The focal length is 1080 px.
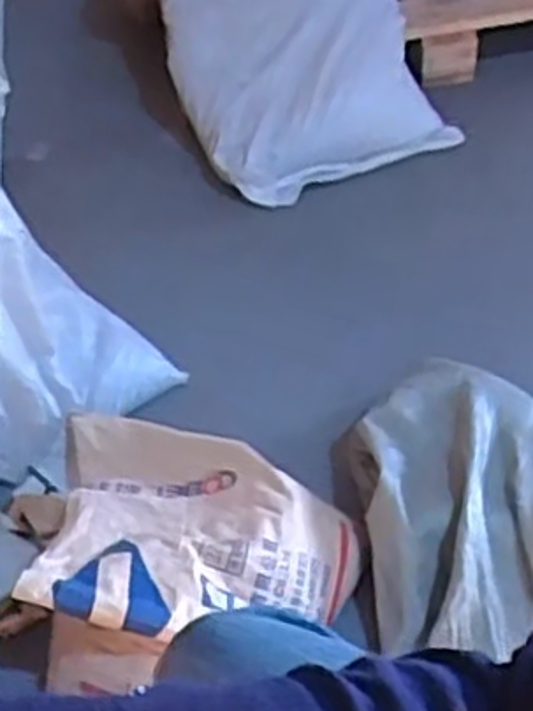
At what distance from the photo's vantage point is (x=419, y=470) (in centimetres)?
134.5

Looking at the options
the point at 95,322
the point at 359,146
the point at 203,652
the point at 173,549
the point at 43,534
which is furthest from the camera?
the point at 359,146

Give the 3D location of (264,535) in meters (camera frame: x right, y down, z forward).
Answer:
(-0.002, 0.210, 1.245)

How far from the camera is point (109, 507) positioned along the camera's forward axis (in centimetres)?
129.7

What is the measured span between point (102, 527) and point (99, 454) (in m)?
0.157

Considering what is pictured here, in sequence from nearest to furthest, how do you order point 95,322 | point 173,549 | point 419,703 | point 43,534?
point 419,703 < point 173,549 < point 43,534 < point 95,322

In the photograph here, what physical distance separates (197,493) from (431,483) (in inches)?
11.43

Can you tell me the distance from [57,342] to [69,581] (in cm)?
43.6

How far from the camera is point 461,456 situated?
1.378 metres

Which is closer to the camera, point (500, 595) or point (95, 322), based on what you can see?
point (500, 595)

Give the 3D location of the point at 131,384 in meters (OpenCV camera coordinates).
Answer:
(-0.190, 0.042, 1.519)

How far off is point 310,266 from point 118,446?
1.989 feet

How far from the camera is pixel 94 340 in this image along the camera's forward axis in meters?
1.500

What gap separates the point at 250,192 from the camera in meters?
1.802

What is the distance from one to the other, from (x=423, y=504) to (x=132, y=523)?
1.155 ft

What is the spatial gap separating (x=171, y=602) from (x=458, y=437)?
0.467 metres

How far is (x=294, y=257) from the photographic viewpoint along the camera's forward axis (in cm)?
185.5

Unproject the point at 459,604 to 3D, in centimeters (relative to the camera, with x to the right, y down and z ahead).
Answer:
(21.7, 28.0, 119.8)

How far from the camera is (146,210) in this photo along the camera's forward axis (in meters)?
1.880

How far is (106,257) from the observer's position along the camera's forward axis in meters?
1.894

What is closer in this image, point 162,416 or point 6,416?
point 6,416

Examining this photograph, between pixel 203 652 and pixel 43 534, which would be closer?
pixel 203 652

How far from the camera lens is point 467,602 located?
1.197 meters
